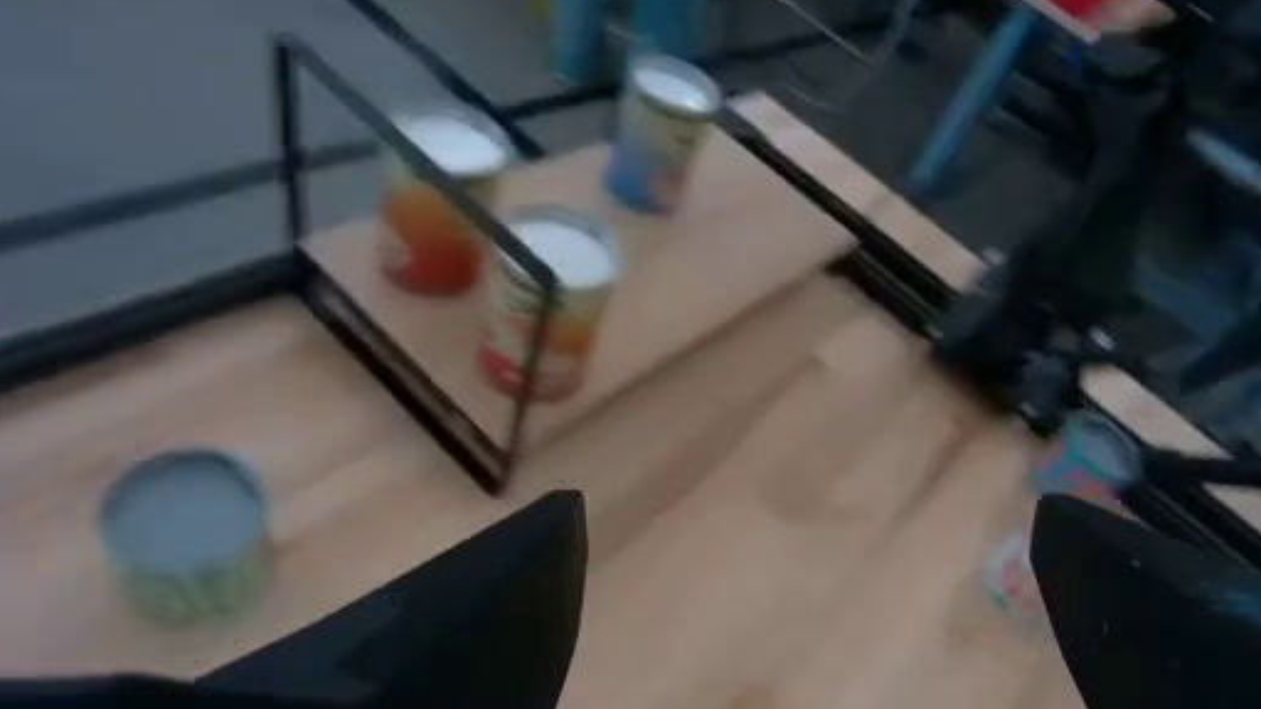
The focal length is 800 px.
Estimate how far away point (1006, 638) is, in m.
0.557
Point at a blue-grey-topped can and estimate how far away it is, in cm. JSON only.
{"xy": [185, 525], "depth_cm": 35.9}
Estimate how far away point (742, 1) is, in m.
3.287
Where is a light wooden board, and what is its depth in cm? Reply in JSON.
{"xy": [749, 240], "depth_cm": 67.3}
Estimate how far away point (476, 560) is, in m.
0.081
